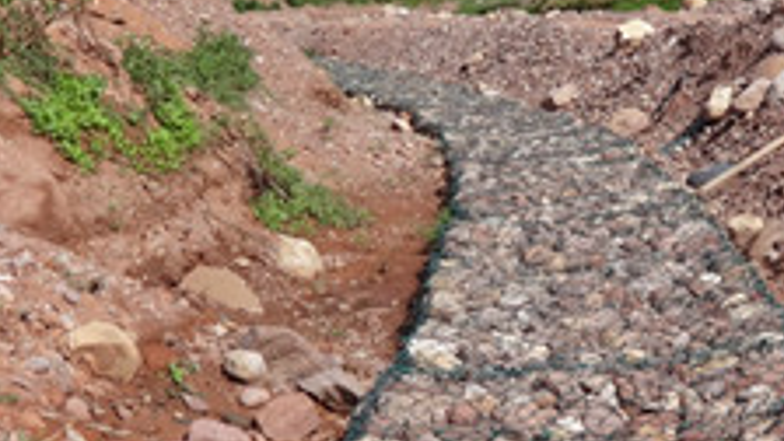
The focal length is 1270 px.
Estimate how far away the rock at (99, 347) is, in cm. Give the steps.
Endpoints: (67, 351), (140, 351)
Physical span: about 32.3 cm
Span in the image = 140 - 67 = 73 px
Distance from the camera = focal length * physical span / span in the image = 1270 * 32.3 / 73 = 561.9 cm
